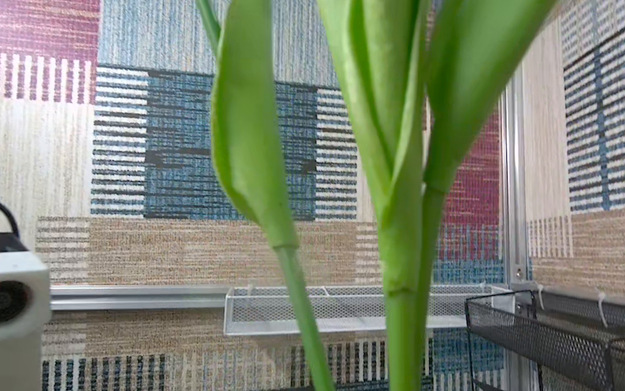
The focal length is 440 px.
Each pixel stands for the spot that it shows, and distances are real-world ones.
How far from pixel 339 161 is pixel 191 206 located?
0.795 feet

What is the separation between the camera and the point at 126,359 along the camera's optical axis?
71.4cm

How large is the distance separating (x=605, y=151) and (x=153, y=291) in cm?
67.0

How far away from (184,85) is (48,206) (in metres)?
0.252

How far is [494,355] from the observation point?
29.33 inches

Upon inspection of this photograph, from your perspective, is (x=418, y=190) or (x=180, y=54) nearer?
(x=418, y=190)

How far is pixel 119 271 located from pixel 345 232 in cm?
34.2

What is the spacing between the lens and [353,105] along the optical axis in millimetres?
83

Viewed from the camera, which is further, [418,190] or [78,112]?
[78,112]

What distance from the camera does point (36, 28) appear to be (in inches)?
29.45

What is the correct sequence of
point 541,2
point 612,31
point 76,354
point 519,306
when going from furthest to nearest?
point 76,354, point 519,306, point 612,31, point 541,2

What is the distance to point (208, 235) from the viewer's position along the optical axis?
738 millimetres

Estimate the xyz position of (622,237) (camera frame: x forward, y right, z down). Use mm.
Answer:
(509, 406, 50)

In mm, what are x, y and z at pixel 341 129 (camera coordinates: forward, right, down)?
(768, 56, -104)

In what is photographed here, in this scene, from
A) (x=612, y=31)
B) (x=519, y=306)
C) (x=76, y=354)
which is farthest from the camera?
(x=76, y=354)

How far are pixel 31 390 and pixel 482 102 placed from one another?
0.256 metres

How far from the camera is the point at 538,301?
0.639 meters

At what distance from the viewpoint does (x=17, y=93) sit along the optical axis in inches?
29.03

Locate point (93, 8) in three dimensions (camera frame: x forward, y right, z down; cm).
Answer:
(75.7, -31.4, -25.9)

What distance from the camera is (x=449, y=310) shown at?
0.698 metres

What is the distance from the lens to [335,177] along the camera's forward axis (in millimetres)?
761

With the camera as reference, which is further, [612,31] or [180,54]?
[180,54]

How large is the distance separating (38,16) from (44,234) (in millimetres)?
296
